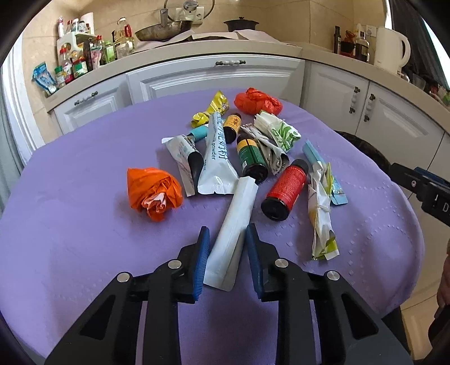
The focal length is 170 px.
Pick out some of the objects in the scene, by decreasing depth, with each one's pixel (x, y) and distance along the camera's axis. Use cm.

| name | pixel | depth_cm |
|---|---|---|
| yellow crumpled wrapper | [220, 103] | 26.9 |
| red crumpled plastic bag | [251, 102] | 24.8 |
| small brown bottle | [231, 126] | 20.5 |
| red bottle | [277, 205] | 12.1 |
| orange crumpled wrapper | [155, 190] | 11.5 |

